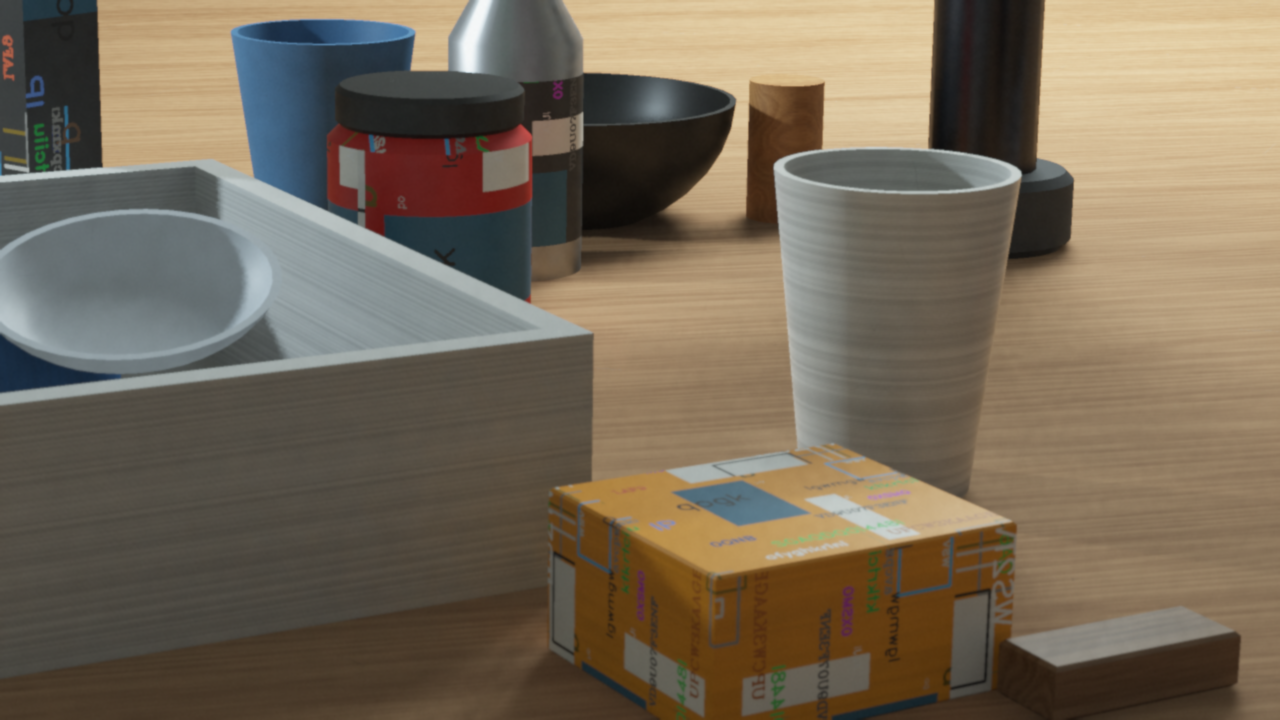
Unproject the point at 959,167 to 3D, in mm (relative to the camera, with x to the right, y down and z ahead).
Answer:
(106, -64, 932)

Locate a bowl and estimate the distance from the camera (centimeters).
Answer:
(134, 289), 89.4 centimeters

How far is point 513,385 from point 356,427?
49 mm

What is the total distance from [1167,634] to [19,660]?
0.305 meters

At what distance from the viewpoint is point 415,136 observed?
3.385 feet

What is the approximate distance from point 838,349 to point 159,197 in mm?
293

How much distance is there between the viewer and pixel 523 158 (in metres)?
1.055

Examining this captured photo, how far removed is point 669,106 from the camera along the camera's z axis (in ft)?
4.549

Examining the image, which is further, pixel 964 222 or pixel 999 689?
pixel 964 222

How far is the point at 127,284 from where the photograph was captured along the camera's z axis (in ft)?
2.942

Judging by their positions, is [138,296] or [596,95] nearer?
[138,296]

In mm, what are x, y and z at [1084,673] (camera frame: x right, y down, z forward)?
(115, 81, 729)

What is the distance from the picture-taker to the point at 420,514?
2.625 feet

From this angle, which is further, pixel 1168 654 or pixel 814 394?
pixel 814 394

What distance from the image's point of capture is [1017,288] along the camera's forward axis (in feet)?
3.973

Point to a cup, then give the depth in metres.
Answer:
(894,300), 0.879 metres

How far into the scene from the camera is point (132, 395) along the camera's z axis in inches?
29.45

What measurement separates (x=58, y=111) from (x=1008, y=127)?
435 millimetres

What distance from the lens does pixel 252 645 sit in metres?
0.775
